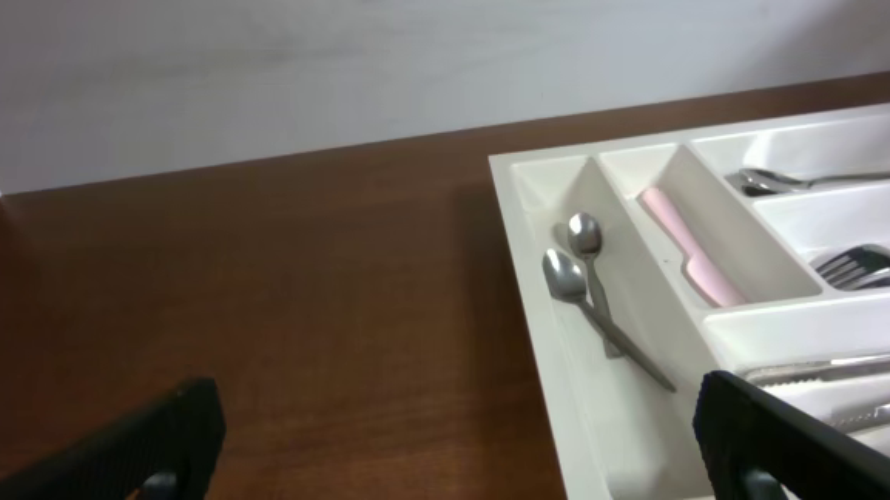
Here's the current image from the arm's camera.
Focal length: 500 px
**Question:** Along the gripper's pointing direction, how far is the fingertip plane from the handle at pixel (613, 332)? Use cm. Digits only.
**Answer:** 19.7

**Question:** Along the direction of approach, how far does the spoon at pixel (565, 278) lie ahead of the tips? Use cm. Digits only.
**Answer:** 23.9

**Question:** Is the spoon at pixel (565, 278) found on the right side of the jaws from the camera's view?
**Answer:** yes

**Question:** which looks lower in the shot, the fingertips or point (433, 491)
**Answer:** point (433, 491)

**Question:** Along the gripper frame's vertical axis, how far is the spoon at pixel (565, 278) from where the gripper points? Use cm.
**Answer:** down by 12.4

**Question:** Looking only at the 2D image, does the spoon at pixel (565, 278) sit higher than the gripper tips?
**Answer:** yes

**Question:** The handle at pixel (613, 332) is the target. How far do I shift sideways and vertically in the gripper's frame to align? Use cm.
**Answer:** right by 10.0; down by 14.0

